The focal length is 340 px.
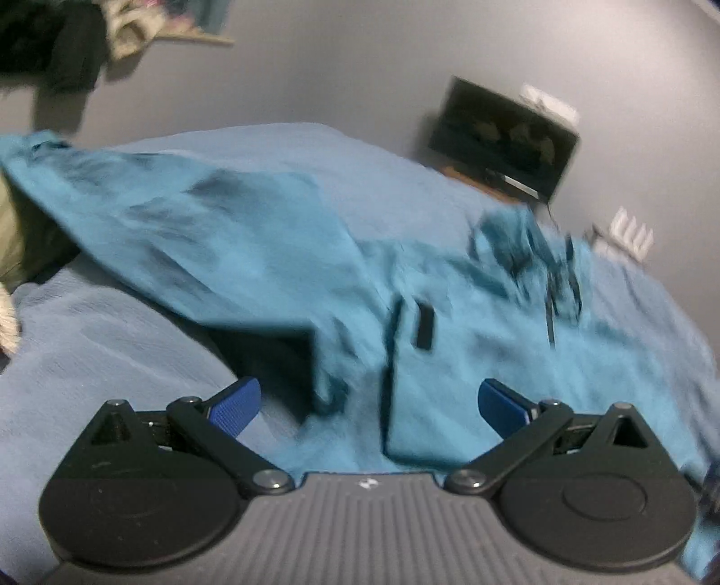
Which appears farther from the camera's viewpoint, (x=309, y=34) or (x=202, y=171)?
(x=309, y=34)

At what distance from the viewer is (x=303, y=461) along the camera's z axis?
0.21m

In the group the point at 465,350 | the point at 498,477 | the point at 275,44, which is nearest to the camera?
the point at 498,477

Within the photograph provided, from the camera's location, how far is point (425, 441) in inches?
10.52

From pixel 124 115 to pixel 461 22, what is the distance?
2311mm

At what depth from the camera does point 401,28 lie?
1.89 m

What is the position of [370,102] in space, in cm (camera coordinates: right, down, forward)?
(7.9, -155.4, 227.6)

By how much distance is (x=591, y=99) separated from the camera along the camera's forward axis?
1.51 metres

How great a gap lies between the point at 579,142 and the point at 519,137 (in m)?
0.45

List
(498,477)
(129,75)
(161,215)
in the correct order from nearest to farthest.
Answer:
(498,477)
(161,215)
(129,75)

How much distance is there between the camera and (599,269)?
866 mm

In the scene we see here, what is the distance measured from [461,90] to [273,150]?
1.70m

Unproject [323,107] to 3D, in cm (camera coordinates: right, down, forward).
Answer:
(-30.5, -163.8, 246.9)

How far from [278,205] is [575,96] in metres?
2.31

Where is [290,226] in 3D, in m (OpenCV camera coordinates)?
(-0.078, -0.085, 0.367)

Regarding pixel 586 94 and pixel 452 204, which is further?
pixel 586 94

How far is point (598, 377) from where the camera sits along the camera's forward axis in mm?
427

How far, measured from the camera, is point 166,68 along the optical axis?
54.51 inches

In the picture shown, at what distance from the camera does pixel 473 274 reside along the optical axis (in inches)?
19.80

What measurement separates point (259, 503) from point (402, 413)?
242mm

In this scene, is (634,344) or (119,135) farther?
(119,135)

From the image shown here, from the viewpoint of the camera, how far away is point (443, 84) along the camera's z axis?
77.74 inches

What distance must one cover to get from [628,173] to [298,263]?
2.39 metres
